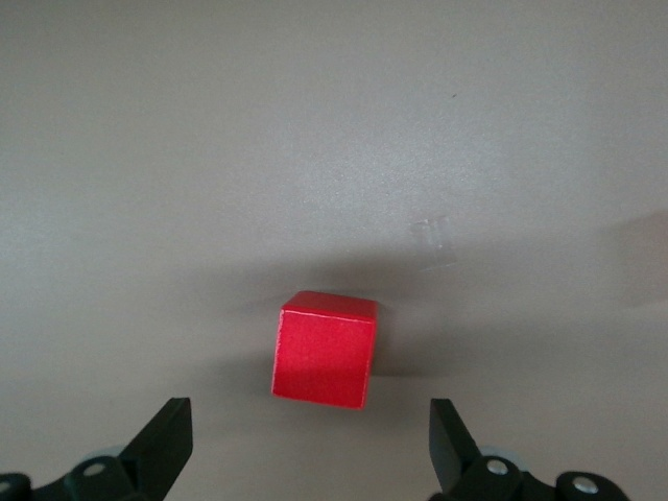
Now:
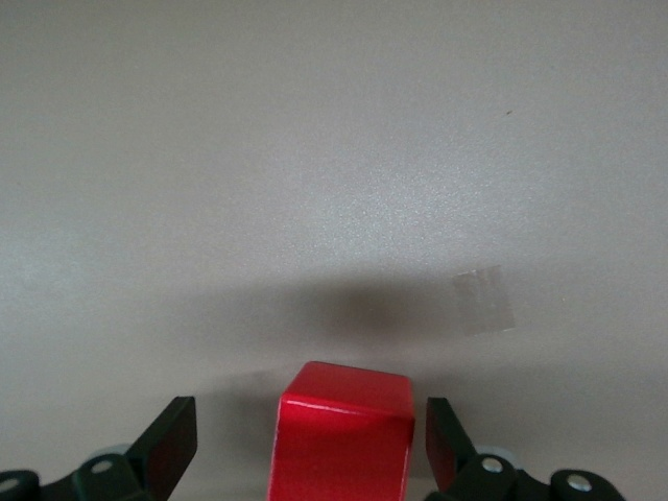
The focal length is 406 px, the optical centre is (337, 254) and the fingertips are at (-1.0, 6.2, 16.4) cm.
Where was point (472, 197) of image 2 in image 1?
[425, 163]
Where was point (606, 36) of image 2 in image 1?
[529, 35]
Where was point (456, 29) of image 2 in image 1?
[414, 27]
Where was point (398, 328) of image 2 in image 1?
[368, 265]
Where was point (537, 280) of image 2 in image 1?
[473, 226]
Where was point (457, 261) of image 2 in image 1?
[414, 212]
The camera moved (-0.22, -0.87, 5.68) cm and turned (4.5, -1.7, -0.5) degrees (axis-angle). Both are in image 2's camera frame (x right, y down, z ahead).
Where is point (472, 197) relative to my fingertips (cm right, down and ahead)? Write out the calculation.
Match in image 1: (425, 163)
Lens distortion: small
Without the rotation = (425, 163) rotated by (-4.5, 1.7, 0.5) degrees = (437, 196)
Shift in x = 437 - 472 = -35 px
Pixels from centre = 437 - 337 = 100 px
Depth = (focal length × move right - pixels from centre × move ahead) / shift = (406 × (-0.22) - 100 × 5.68) / (-35) = (-89.32 - 568) / (-35) = -657.32 / (-35) = 18.8 cm
Right of the camera = (x - centre x) × depth / focal length = (472 - 337) × 18.8 / 406 = 6.3 cm
Down from the camera = (y - centre y) × depth / focal length = (197 - 254) × 18.8 / 406 = -2.6 cm
From the fingertips = (right, down, depth) - fingertips = (6.3, -2.6, 18.8) - (-1.0, 6.2, 16.4) = (7.3, -8.8, 2.4) cm
Would the fingertips close on that exact spot? no
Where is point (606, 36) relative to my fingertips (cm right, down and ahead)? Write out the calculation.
Match in image 1: (529, 35)
Lens distortion: small
Without the rotation = (529, 35) rotated by (-4.5, 1.7, 0.5) degrees = (538, 73)
Shift in x = 538 - 606 = -68 px
Pixels from centre = 538 - 337 = 201 px
Depth = (focal length × move right - pixels from centre × move ahead) / shift = (406 × (-0.22) - 201 × 5.68) / (-68) = (-89.32 - 1141.68) / (-68) = -1231 / (-68) = 18.1 cm
Right of the camera ≈ 12.2 cm
Down from the camera ≈ -9.9 cm
From the fingertips = (right, down, depth) - fingertips = (12.2, -9.9, 18.1) - (-1.0, 6.2, 16.4) = (13.2, -16.1, 1.7) cm
Would the fingertips close on that exact spot? no
